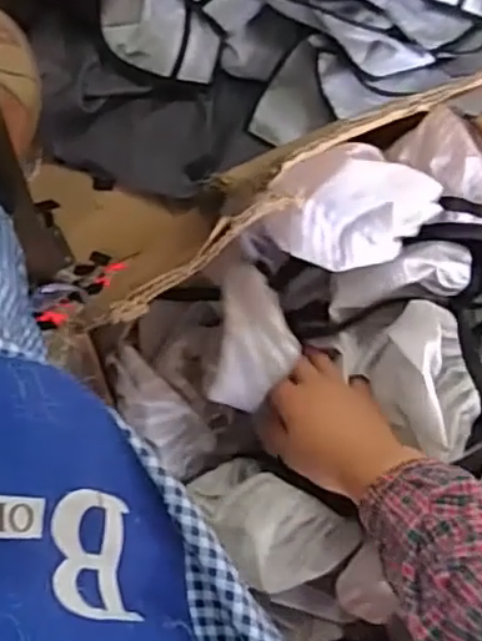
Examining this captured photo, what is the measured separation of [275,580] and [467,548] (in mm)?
163

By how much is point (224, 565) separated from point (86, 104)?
0.698m

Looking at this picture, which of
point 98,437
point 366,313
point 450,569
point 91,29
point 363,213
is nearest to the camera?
point 98,437

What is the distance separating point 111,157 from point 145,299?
0.566 metres

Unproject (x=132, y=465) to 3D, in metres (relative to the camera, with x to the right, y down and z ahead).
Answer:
(-0.053, 0.071, 0.368)

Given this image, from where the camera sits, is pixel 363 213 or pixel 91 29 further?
pixel 91 29

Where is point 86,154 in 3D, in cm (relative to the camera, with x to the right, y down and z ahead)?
(-19.5, -20.8, 95.3)

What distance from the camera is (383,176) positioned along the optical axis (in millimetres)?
554

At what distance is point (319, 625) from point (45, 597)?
377 millimetres

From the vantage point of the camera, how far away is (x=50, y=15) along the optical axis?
37.78 inches

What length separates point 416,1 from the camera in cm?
92.5

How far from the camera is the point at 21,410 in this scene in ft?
1.082

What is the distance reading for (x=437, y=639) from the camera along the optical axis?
1.357 ft

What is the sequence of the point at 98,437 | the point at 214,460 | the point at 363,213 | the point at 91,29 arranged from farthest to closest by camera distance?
the point at 91,29 > the point at 214,460 > the point at 363,213 > the point at 98,437

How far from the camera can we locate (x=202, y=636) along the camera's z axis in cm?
37.2

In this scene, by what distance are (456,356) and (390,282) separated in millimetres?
75

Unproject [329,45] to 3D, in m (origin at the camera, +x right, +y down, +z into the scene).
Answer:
(0.103, -0.329, 0.940)

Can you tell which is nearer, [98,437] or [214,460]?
[98,437]

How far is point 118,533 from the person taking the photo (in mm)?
348

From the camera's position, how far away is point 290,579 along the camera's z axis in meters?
0.549

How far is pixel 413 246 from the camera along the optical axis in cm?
60.6

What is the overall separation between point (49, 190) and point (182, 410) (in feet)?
1.536

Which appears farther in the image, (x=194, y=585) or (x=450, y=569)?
(x=450, y=569)
